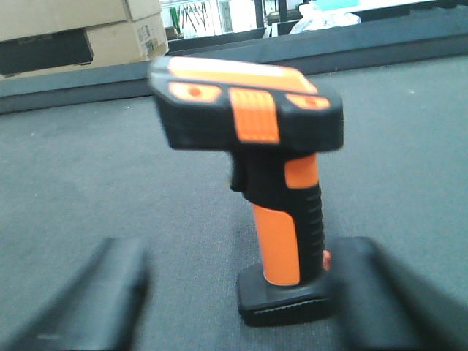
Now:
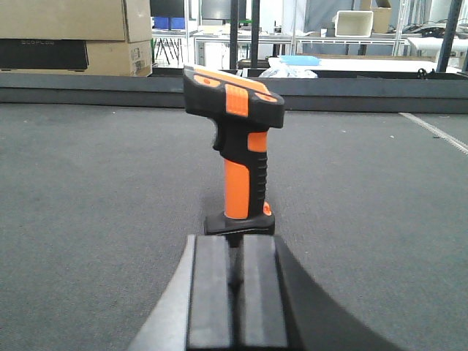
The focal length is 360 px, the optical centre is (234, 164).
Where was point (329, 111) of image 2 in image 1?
[385, 65]
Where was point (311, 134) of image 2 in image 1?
[368, 102]
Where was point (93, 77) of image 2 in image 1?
[101, 69]
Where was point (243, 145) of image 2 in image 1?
[278, 183]
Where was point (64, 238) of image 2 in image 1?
hidden
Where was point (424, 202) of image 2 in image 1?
out of view
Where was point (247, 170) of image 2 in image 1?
[290, 217]
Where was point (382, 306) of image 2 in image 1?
out of view
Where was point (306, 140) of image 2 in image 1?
[362, 112]
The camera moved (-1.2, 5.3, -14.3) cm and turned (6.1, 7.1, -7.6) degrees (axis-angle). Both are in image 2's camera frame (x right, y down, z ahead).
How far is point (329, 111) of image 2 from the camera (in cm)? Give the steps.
Match in image 1: (385, 65)
Lens distortion: small
With the camera's turn undone = (385, 65) rotated by (-6.1, -7.1, 7.6) degrees = (341, 125)
Disparity in y = 125 - 111 = 14 px
Pixels from centre = 125 - 164 = -39 px
Depth = (focal length × move down - pixels from centre × move ahead) / disparity = (360 × 5.3 - (-39) × (-14.3)) / 14 = (1908 - 557.7) / 14 = 1350.3 / 14 = 96.5 cm
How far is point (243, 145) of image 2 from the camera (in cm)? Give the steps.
Match in image 1: (278, 183)
Lens distortion: small
With the camera's turn undone = (278, 183) rotated by (-6.1, -7.1, 7.6) degrees = (228, 224)
Disparity in y = 224 - 145 = 79 px
Pixels from centre = 224 - 164 = 60 px
Depth = (focal length × move down - pixels from centre × move ahead) / disparity = (360 × 5.3 - 60 × (-14.3)) / 79 = (1908 - (-858)) / 79 = 2766 / 79 = 35.0 cm
